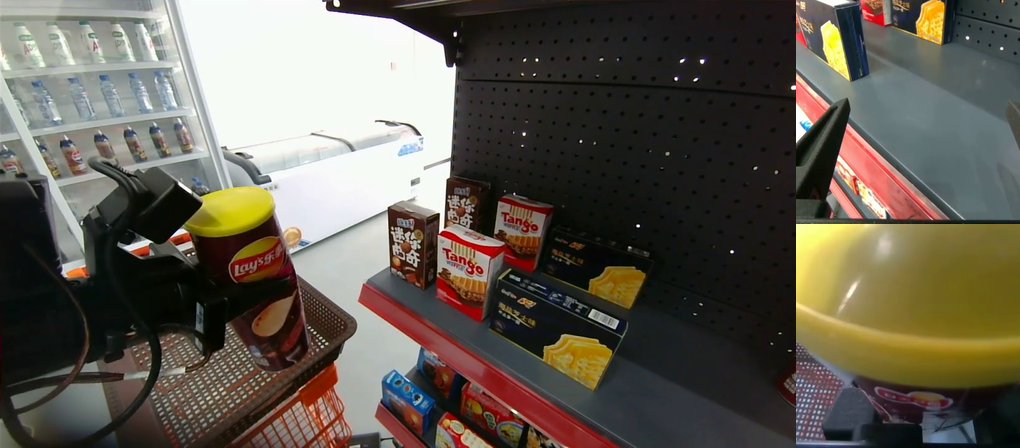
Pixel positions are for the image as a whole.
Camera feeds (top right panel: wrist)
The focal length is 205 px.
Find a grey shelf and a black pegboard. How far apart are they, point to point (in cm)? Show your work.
Grey shelf: at (922, 68), depth ≈ 35.9 cm
Black pegboard: at (997, 34), depth ≈ 38.3 cm
Gap in the image plane ≈ 16.0 cm
Depth gap = 38.3 - 35.9 = 2.4 cm
Straight-line distance = √(gap in the image plane² + depth gap²) = √(16.0² + 2.4²) = 16.2 cm
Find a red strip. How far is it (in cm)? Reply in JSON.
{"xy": [872, 158], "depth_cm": 21.5}
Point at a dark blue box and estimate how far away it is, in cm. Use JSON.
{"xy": [837, 37], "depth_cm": 27.3}
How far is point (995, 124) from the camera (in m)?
0.260
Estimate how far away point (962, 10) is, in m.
0.407
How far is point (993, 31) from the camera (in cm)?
39.0
